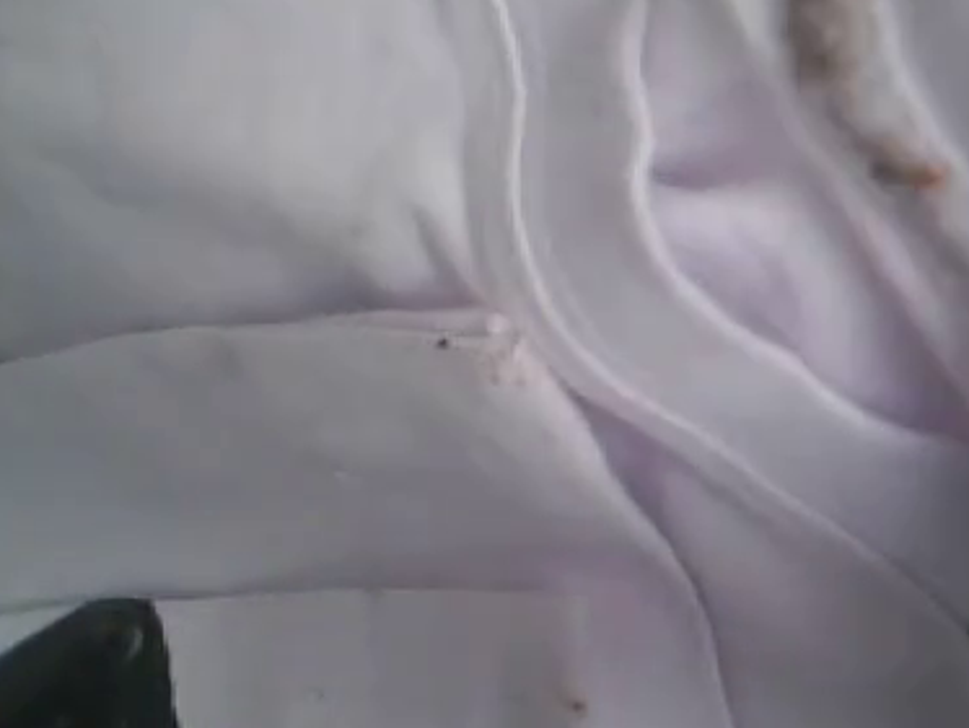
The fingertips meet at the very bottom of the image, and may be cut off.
pointing at the collar seams @ <884, 154>: required horizontal and vertical move
Answer in inches. Getting the TCP in line with the collar seams @ <884, 154> takes 0.6 inches to the right and 2.0 inches up.
How far must I push the gripper forward so the fingertips line up with the collar seams @ <884, 154>? Answer in inches. The collar seams @ <884, 154> lie ahead of the gripper tips, along the gripper axis, by 0.2 inches.
